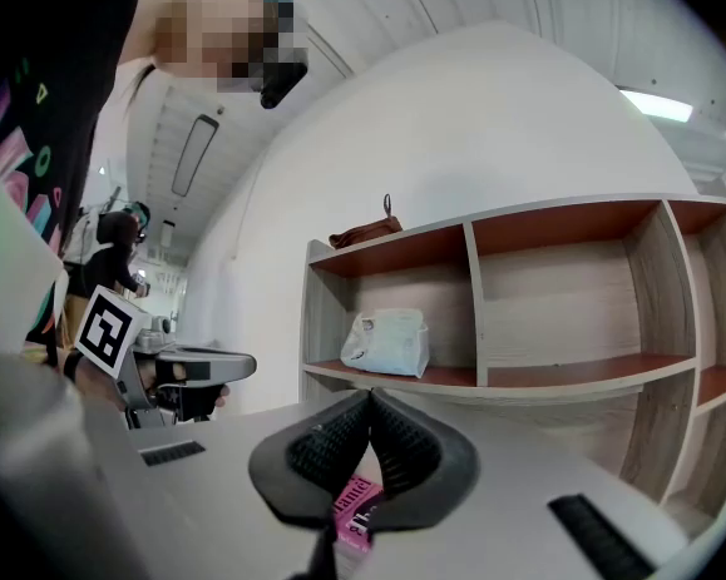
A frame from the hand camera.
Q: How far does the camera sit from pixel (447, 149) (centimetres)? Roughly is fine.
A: 41
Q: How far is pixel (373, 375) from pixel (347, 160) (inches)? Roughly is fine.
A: 28
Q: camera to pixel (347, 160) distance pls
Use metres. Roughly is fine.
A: 0.64
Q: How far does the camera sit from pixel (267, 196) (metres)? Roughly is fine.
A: 1.06
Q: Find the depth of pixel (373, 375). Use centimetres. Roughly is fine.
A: 27
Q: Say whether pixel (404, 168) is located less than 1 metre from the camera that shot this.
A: Yes.
